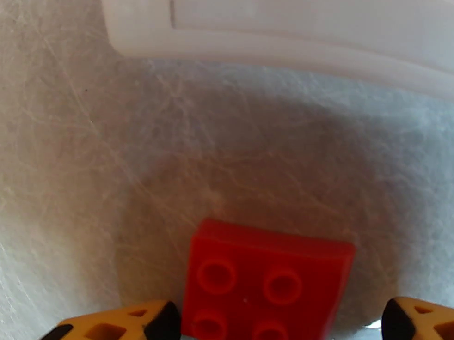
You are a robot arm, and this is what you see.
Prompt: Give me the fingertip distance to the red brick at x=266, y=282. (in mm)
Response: About 27mm.

